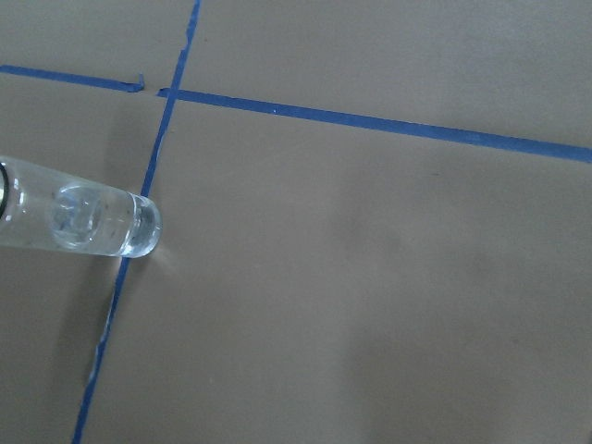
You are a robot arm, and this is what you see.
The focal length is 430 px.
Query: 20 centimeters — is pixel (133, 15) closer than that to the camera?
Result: No.
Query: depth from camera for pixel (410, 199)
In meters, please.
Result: That's 0.336 meters.
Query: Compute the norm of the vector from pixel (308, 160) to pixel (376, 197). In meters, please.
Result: Roughly 0.067 meters.
